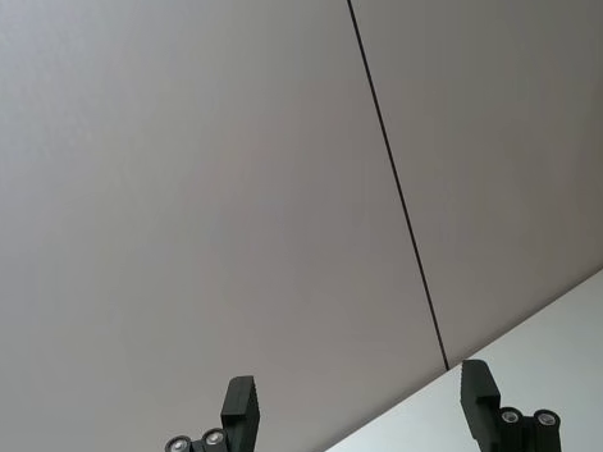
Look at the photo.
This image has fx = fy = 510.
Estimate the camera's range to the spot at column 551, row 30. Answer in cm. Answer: 59.9 centimetres.
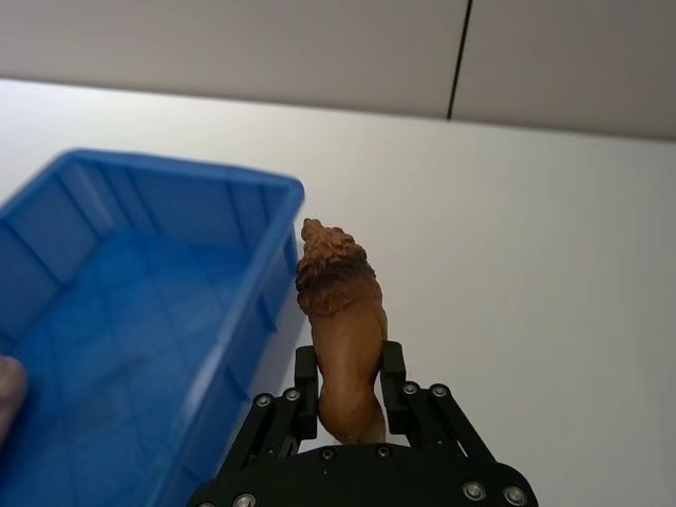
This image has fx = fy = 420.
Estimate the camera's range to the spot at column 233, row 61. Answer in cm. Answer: 43.9 centimetres.
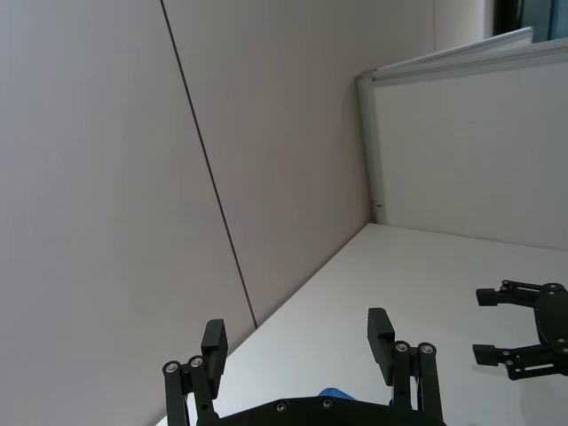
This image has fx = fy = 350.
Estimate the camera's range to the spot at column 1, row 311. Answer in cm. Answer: 32.9 centimetres.
